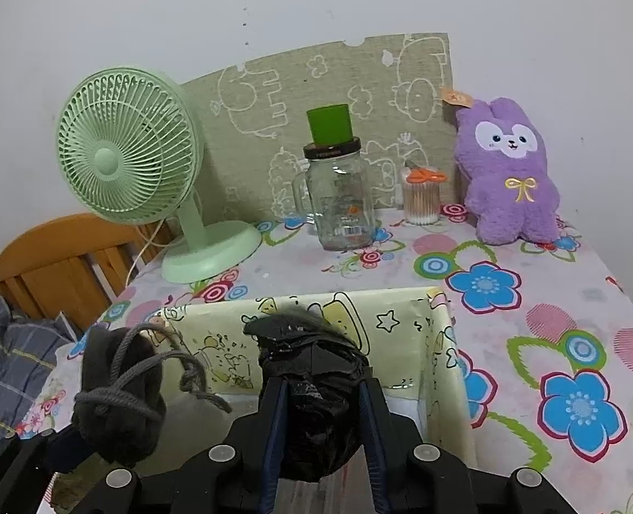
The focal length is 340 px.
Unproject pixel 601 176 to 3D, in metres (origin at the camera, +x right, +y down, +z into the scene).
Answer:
(0.501, -0.165, 0.435)

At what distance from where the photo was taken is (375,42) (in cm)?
43.1

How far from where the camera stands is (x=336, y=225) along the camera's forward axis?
1.411 ft

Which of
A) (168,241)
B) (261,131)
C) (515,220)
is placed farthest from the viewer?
(168,241)

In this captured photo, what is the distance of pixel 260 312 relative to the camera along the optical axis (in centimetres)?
20.8

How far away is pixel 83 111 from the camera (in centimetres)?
31.5

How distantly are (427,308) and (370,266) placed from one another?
8.76 inches

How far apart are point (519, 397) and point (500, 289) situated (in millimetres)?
139

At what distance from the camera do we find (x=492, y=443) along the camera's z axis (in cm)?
18.0

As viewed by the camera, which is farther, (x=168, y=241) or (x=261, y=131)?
(x=168, y=241)

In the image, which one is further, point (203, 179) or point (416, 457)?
point (203, 179)

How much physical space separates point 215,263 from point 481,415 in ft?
1.279

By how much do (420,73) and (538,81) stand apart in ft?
0.634

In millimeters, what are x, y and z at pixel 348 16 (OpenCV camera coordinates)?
(45, -365, 415)

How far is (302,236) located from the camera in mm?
521

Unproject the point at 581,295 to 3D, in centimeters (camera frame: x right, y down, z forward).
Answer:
(28.1, 3.0, 27.8)

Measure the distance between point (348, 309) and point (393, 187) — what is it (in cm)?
38.7

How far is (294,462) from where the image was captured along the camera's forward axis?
0.101 metres

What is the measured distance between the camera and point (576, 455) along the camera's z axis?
148mm

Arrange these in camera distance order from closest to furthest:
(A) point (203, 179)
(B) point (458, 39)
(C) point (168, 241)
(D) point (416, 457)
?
(D) point (416, 457) → (B) point (458, 39) → (A) point (203, 179) → (C) point (168, 241)

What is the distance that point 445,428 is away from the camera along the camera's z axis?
119 mm

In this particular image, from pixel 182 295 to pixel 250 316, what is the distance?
0.270 m

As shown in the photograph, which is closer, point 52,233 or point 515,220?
point 515,220
